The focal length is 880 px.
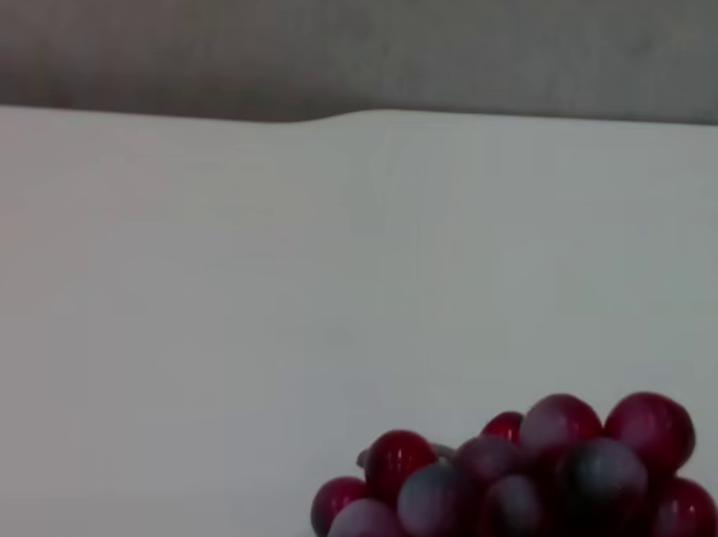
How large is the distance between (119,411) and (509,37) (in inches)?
10.81

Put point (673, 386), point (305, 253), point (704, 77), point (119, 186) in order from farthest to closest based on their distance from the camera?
point (704, 77), point (119, 186), point (305, 253), point (673, 386)

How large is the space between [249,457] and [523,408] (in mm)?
89

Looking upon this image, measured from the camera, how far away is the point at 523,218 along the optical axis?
1.232 feet

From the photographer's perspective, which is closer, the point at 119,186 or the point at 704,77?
the point at 119,186

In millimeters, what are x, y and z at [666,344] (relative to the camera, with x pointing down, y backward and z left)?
(27, -308, -108)

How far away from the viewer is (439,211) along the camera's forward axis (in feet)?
1.246

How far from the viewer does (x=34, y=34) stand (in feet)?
1.591

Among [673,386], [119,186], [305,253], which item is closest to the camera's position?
[673,386]

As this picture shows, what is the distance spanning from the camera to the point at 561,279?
0.339 meters

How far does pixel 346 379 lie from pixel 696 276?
0.148 metres

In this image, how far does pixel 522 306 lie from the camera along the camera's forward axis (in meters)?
0.326

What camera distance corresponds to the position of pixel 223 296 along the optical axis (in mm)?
331

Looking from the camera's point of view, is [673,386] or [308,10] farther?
[308,10]

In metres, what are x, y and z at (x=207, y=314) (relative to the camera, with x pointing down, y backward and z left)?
(0.017, -0.322, 0.055)

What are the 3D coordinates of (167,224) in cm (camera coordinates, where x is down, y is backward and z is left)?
(-1.8, -37.1, 8.0)

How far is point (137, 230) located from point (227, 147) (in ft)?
0.255

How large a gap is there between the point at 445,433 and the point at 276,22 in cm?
26.7

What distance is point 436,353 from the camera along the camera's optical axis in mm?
304

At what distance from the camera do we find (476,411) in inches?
11.03

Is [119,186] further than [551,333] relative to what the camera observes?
Yes

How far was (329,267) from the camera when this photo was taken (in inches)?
13.61

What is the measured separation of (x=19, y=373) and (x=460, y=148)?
22.6cm
